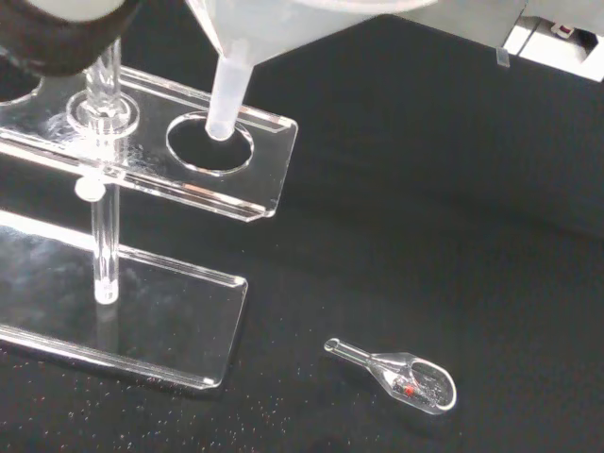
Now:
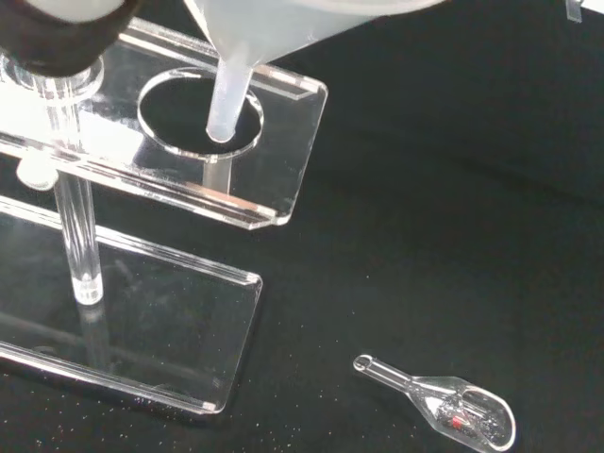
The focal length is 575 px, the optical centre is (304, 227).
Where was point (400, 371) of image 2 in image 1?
[362, 350]
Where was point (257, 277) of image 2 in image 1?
[243, 280]
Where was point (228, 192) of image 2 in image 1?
[230, 195]
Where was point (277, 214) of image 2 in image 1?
[266, 209]
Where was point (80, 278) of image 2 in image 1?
[102, 280]
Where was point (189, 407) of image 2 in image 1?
[192, 383]
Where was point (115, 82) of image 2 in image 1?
[147, 123]
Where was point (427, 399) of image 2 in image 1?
[385, 373]
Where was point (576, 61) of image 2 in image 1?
[504, 101]
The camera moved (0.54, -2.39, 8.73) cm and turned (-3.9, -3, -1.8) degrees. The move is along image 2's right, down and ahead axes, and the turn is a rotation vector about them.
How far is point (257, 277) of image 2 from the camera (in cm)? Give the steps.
In image 1: (243, 280)
Lens distortion: small
With the camera's turn undone = (243, 280) rotated by (3.9, 3, 1.8) degrees = (272, 239)
Parallax in y = 239 - 277 = -38 px
Pixels from centre = 239 - 227 = 12 px
Depth = (focal length * move down - pixels from centre * move ahead) / parallax = (575 * (-2.39) - 12 * 8.73) / (-38) = (-1374.25 - 104.76) / (-38) = -1479.01 / (-38) = 38.9 cm
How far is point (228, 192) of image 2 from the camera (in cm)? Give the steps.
In image 1: (230, 195)
Lens distortion: small
With the camera's turn undone = (230, 195) rotated by (3.9, 3, 1.8) degrees = (262, 154)
Parallax in y = 154 - 192 = -38 px
Pixels from centre = 154 - 227 = -73 px
Depth = (focal length * move down - pixels from centre * move ahead) / parallax = (575 * (-2.39) - (-73) * 8.73) / (-38) = (-1374.25 - (-637.29)) / (-38) = -736.96 / (-38) = 19.4 cm
